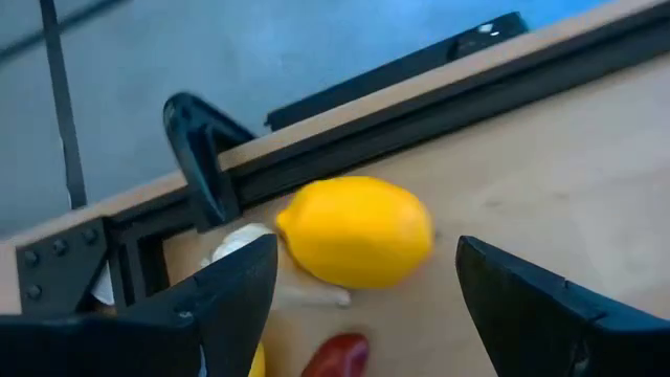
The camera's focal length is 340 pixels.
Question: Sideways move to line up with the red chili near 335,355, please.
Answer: 0.011 metres to the left.

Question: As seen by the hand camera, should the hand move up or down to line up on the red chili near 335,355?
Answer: Go down.

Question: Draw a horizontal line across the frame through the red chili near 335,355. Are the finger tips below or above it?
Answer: In the frame, the finger tips are above the red chili near 335,355.

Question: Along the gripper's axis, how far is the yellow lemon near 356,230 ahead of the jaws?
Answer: Something like 0.034 metres.

